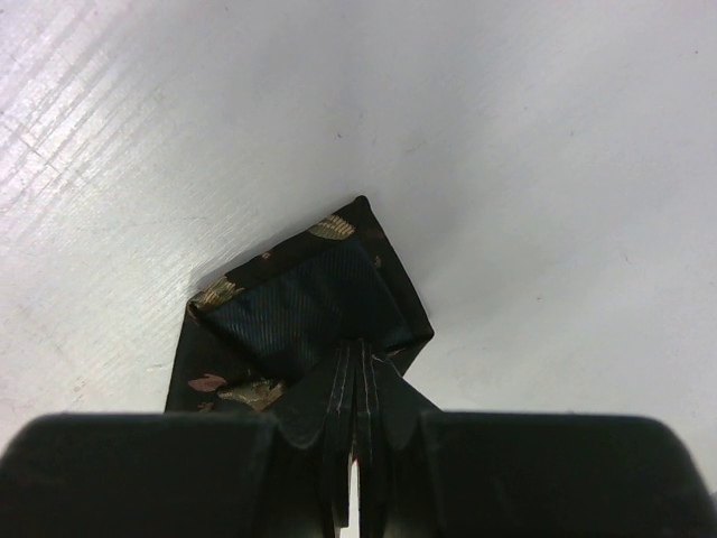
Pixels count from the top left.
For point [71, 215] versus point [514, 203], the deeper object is point [514, 203].
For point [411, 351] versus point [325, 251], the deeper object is point [411, 351].
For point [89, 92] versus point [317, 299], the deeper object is point [317, 299].
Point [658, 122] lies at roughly 13.5 centimetres from the camera.
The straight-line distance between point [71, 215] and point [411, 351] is 11.2 centimetres.
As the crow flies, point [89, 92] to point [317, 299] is 7.8 centimetres.
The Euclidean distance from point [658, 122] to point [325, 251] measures 11.0 centimetres.
